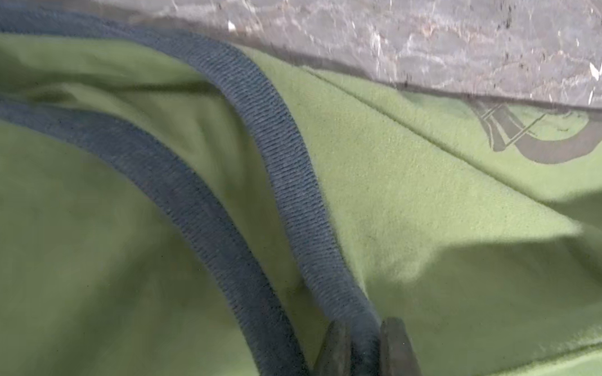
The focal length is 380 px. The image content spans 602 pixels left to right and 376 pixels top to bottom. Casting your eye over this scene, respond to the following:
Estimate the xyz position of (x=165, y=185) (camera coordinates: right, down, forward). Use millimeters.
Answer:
(-44, -2, 138)

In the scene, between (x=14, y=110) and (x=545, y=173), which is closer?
(x=14, y=110)

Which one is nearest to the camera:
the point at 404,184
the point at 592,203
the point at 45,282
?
the point at 45,282

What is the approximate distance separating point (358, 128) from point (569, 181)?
0.12 meters

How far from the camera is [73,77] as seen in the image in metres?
0.14

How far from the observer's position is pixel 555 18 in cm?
19.2

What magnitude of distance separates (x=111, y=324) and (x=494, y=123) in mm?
171

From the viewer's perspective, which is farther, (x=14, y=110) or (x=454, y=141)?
(x=454, y=141)

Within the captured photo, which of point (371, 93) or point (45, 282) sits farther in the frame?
point (371, 93)

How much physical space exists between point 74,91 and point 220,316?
0.09m

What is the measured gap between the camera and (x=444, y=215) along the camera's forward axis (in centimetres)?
15.5

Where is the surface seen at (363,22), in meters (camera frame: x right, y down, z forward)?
(0.029, -0.073, 0.168)

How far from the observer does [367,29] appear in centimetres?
16.8

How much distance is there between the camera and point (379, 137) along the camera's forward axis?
15.6 centimetres

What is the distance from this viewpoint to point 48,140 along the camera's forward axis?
0.14m

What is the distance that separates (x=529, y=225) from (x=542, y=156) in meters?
0.04

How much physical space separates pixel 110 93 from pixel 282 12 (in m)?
0.07

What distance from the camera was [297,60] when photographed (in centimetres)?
16.0

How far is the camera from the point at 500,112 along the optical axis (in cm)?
17.4

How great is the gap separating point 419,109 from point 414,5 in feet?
0.18

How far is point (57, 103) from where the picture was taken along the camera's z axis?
0.459 ft

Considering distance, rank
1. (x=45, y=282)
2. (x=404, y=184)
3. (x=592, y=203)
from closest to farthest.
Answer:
(x=45, y=282) < (x=404, y=184) < (x=592, y=203)

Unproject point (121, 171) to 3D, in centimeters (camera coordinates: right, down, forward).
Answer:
(-5.7, -0.6, 13.6)
